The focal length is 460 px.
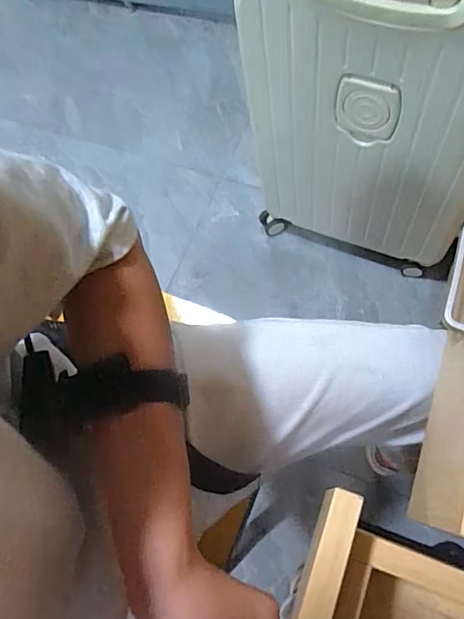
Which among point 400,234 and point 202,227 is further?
point 202,227

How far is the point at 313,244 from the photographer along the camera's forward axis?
1109 millimetres

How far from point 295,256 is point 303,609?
36.57 inches

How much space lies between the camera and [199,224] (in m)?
1.17

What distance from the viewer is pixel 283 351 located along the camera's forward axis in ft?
1.54

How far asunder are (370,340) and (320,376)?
68mm

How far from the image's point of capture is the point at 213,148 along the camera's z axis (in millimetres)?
1276

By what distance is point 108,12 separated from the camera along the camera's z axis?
1551mm

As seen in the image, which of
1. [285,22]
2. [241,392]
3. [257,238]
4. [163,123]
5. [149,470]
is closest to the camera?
[149,470]

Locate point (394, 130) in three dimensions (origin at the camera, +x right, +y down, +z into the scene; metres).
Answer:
(0.253, -0.276, 0.688)

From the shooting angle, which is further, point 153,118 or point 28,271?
point 153,118

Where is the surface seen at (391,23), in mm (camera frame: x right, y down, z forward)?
(199, -351, 549)

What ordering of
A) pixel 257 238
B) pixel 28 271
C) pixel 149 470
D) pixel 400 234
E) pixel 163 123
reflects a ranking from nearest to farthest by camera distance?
1. pixel 28 271
2. pixel 149 470
3. pixel 400 234
4. pixel 257 238
5. pixel 163 123

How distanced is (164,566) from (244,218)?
0.95 meters

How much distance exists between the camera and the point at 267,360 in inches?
18.17

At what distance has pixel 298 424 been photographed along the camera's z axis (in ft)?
1.54

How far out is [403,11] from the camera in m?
0.53

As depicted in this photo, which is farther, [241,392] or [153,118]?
[153,118]

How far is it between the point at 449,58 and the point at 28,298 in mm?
564

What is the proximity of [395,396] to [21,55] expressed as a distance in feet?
5.47

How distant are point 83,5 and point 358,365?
5.383 feet

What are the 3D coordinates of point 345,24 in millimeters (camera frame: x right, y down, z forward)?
(147, -364, 576)

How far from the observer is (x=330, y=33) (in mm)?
597
